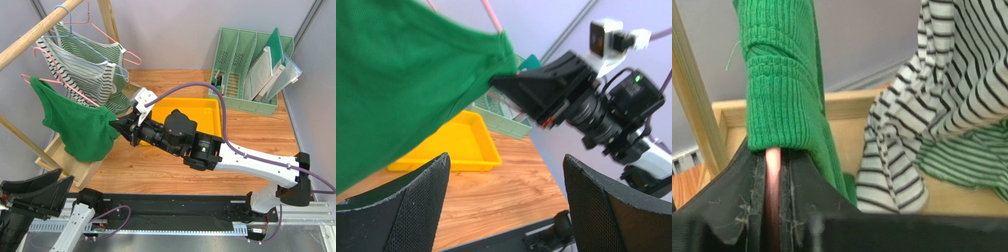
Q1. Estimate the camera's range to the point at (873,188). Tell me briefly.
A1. 56.9 centimeters, roughly.

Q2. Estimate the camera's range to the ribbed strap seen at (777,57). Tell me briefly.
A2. 11.7 centimeters, roughly.

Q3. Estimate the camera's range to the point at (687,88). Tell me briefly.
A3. 45.9 centimeters, roughly.

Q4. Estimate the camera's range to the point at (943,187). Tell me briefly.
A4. 62.6 centimeters, roughly.

